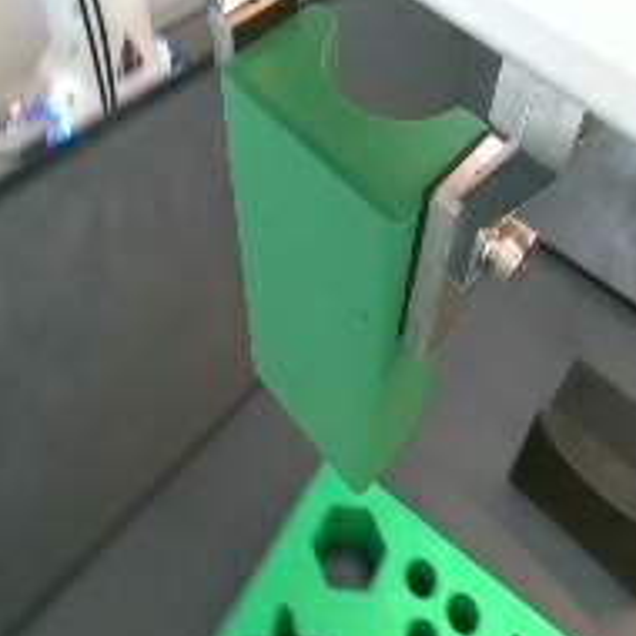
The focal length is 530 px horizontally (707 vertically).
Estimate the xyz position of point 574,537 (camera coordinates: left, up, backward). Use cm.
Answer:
(-21.0, -13.5, -42.8)

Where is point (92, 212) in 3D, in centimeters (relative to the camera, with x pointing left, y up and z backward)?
(18.2, 6.4, -41.7)

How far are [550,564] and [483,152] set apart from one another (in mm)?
382

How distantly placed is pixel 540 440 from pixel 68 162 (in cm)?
40.5

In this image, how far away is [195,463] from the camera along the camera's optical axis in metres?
0.456

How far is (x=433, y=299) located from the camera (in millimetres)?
122

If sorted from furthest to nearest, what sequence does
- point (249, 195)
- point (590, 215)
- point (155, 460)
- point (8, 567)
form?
point (590, 215), point (155, 460), point (8, 567), point (249, 195)

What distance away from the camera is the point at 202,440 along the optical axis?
46.6 centimetres

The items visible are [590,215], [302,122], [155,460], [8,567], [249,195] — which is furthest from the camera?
[590,215]

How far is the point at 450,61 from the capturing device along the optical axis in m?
0.645

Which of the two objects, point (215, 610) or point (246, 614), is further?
point (215, 610)

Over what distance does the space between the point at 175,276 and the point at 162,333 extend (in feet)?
0.128

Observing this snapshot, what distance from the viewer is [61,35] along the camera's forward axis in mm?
555

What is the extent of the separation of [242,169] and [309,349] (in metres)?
0.047

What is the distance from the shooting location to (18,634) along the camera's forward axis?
1.242 feet

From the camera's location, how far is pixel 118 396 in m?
0.424

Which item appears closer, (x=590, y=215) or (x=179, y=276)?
(x=179, y=276)

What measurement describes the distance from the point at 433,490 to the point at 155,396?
245 millimetres

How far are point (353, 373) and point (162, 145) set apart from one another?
0.353 meters

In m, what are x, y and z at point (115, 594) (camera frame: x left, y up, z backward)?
(0.157, -0.161, -0.396)

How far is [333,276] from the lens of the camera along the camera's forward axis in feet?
0.448

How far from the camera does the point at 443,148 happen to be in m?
0.122

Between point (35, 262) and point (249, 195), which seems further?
point (35, 262)
